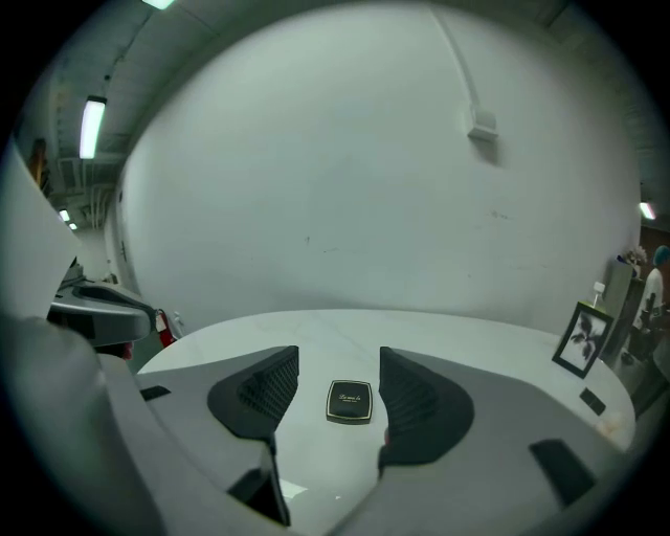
does the camera sit more than 5 inches from the compact at <348, 401>
Answer: yes
Tell me how far into the scene the point at <327, 135> sits, measured from the camera.
Answer: 15.6 inches
How far is the point at <215, 193> from where the picture was taken?
Answer: 21.3 inches
Please estimate how far the point at <251, 224> lies from the compact at <348, 401>.
Answer: 23.8 inches
